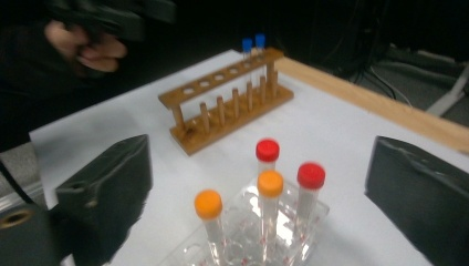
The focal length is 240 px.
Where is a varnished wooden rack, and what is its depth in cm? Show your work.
Position in the image: (196, 132)
Opposite edges: (217, 71), (240, 126)
Size in the image = sqrt((240 - 217)^2 + (126 - 71)^2) = 60 px
Real size: about 10.2 cm
Depth = focal length * real size / size in the image = 240 * 10.2 / 60 = 40.8 cm
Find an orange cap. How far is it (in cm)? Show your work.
Position in the image: (207, 202)
Opposite edges: (208, 190), (208, 218)
Size in the image = 218 - 190 = 28 px
Real size: about 2.1 cm
Depth = focal length * real size / size in the image = 240 * 2.1 / 28 = 18.0 cm
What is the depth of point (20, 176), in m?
1.272
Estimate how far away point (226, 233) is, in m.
0.217
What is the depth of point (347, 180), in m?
0.329
